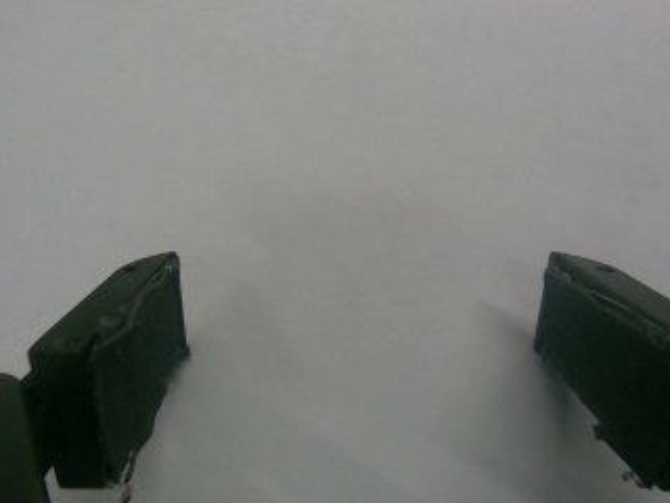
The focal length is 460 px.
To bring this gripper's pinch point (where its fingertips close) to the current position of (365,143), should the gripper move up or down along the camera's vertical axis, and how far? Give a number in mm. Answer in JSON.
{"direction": "up", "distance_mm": 41}

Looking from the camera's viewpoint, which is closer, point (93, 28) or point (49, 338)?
point (49, 338)

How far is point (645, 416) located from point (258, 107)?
0.454ft

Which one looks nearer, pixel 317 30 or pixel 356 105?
pixel 356 105

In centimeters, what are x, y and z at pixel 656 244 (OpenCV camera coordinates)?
(8.7, -0.2, 12.4)

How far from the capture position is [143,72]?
0.17 meters

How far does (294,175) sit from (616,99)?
0.12 metres

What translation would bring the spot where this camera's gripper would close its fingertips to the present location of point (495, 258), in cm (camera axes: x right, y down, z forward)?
(3.7, -0.4, 0.8)

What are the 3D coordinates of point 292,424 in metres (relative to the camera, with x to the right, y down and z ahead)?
(-0.009, 0.036, 0.094)

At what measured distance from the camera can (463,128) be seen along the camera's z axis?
153 mm

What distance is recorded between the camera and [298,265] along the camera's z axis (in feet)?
0.39

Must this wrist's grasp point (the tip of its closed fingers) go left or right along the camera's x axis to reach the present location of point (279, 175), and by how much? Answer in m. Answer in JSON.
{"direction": "left", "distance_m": 0.022}

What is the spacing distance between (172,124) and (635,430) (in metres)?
0.15

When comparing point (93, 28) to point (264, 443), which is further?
point (93, 28)

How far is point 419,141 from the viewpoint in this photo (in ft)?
0.49

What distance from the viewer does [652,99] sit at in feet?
0.54

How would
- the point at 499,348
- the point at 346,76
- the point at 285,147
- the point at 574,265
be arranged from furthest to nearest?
the point at 346,76 > the point at 285,147 > the point at 499,348 > the point at 574,265

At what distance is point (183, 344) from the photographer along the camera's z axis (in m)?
0.10

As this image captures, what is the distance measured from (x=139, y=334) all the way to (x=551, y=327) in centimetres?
7.4

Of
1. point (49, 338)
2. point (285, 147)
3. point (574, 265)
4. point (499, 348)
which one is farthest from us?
point (285, 147)

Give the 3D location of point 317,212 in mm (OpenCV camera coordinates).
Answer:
(-5, -11, 129)

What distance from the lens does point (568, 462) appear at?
0.301 ft

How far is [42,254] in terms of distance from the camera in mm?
118

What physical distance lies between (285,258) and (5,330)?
0.07 metres

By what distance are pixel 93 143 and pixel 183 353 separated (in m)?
0.09

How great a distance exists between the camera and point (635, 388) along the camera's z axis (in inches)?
2.66

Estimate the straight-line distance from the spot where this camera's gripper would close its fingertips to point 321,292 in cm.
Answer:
1.0
